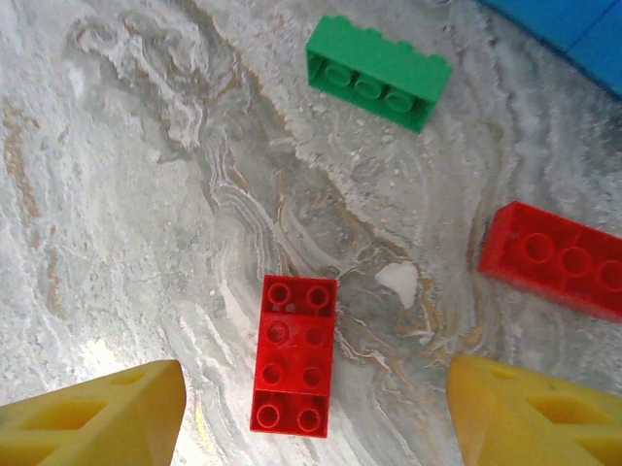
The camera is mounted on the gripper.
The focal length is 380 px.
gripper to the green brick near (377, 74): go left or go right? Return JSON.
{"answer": "right"}
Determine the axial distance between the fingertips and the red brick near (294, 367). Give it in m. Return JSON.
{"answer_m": 0.048}
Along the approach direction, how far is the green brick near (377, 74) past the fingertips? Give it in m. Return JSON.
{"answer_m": 0.110}
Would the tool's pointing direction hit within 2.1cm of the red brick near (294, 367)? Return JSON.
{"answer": false}
